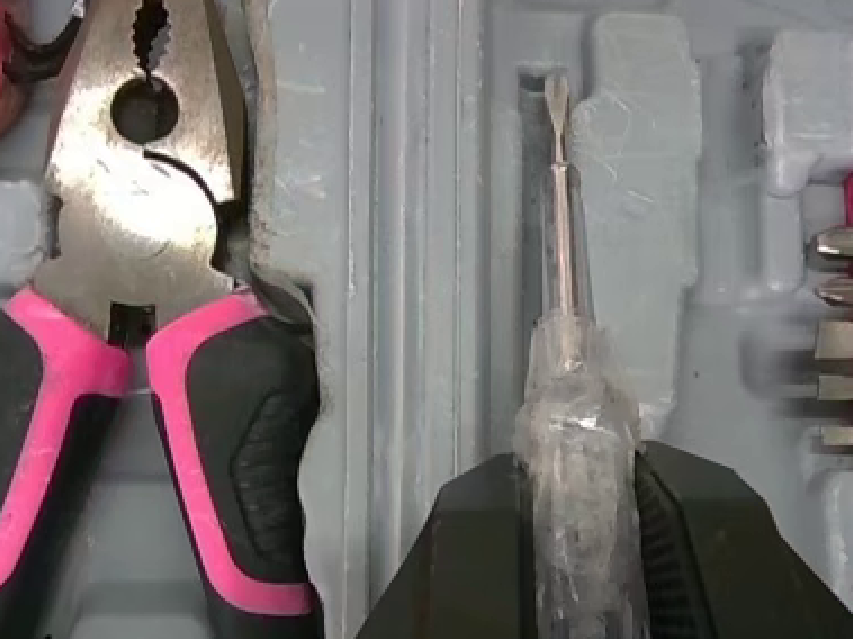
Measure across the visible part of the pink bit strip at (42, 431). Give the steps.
True size: about 3.4 cm
Endpoints: (2, 586), (72, 320)
Apparent size = sqrt((72 - 2)^2 + (586 - 320)^2) = 275 px
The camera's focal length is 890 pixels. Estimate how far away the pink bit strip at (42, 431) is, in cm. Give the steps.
Distance from the camera = focal length * true size / apparent size = 890 * 3.4 / 275 = 11.0 cm
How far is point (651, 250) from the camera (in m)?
0.122
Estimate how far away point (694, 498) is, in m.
0.080
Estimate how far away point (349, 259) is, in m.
0.114
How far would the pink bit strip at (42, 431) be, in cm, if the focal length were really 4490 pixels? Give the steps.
Distance from the camera = focal length * true size / apparent size = 4490 * 3.4 / 275 = 55.5 cm
